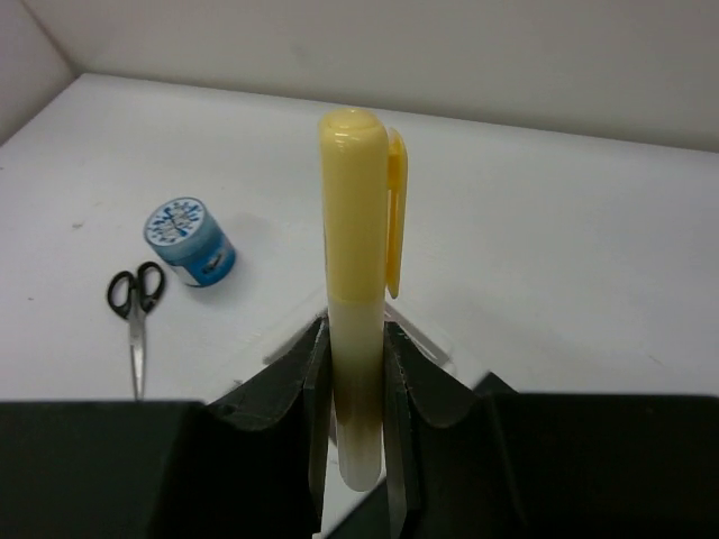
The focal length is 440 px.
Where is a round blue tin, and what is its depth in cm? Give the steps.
Location: (183, 233)
Edges: (162, 206), (217, 279)
Size in pixels = √((217 − 162)² + (279 − 206)²) = 91 px
Real size ≈ 9.0 cm
Depth = focal length × real size ÷ size in pixels = 440 × 9.0 ÷ 91 = 43.5 cm
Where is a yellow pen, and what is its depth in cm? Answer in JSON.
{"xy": [363, 157], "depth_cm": 8.5}
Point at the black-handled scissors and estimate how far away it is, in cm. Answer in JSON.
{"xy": [140, 302], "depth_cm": 45.8}
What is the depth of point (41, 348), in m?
0.455
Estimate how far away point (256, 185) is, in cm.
53.3
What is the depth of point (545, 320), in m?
0.369
